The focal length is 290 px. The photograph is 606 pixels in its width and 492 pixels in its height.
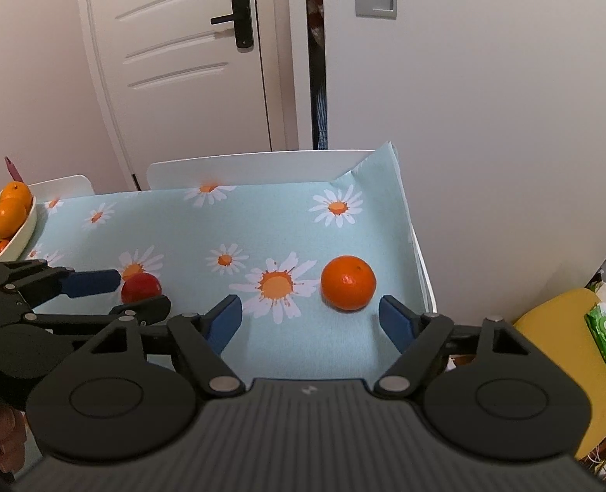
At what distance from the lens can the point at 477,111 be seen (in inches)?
11.59

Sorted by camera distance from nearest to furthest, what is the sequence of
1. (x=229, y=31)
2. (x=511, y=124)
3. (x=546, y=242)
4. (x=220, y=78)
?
1. (x=511, y=124)
2. (x=546, y=242)
3. (x=229, y=31)
4. (x=220, y=78)

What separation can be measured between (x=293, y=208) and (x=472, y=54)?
285 millimetres

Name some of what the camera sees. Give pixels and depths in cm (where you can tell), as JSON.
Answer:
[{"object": "green packet", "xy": [603, 334]}, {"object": "yellow seat", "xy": [556, 323]}, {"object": "white bowl", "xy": [26, 228]}, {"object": "orange", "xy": [348, 283], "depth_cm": 17.7}]

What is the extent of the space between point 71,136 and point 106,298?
117.6 centimetres

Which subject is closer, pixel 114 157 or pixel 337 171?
pixel 337 171

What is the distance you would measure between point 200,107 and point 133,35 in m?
0.472

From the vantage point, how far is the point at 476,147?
33.2cm

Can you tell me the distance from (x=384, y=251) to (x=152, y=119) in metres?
1.278

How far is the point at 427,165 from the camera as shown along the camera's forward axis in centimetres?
35.8

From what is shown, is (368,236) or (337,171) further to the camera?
(337,171)

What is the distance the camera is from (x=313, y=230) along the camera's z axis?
0.821ft

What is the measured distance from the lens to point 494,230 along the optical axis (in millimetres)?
441

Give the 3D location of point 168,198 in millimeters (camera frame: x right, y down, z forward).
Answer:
(-152, -52, 298)

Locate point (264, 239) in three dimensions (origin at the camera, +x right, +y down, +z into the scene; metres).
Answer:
(-0.033, -0.005, 0.247)

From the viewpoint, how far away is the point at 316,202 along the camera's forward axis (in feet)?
0.906

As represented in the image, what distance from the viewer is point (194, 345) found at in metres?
0.074

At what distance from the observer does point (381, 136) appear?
334 millimetres
